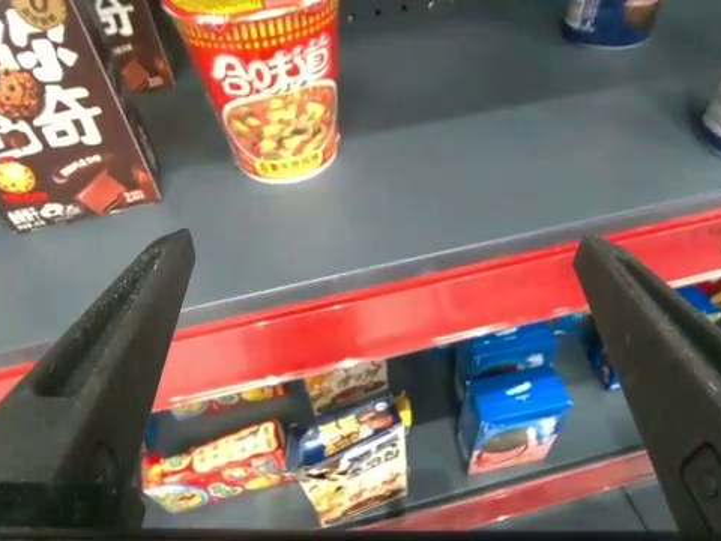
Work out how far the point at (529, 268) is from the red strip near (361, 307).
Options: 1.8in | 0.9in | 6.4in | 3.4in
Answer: 3.4in
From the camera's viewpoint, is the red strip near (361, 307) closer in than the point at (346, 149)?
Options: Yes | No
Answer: Yes
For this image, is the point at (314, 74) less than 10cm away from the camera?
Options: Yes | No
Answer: No
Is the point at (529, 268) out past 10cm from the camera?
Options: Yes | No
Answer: Yes
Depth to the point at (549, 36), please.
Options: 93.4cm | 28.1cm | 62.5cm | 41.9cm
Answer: 41.9cm
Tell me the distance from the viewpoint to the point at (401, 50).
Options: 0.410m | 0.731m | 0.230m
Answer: 0.410m
